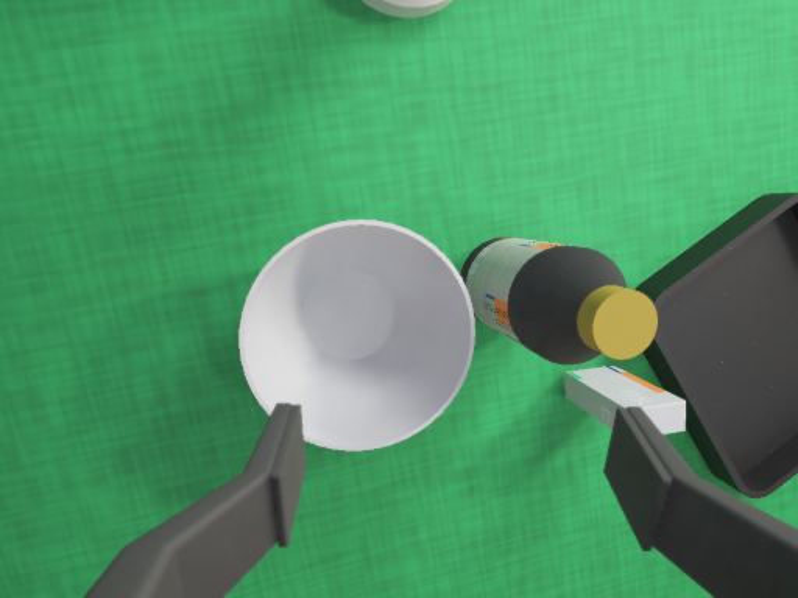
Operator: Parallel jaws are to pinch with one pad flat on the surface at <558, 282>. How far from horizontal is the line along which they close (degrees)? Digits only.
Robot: 31
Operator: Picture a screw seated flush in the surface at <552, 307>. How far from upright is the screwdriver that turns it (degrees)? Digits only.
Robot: 59
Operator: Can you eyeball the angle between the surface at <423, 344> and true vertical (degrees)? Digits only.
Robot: 29
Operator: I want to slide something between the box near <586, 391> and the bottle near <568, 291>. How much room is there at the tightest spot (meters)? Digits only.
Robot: 0.052
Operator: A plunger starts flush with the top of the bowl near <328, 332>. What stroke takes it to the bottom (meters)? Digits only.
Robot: 0.064
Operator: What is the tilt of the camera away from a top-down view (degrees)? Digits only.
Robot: 14
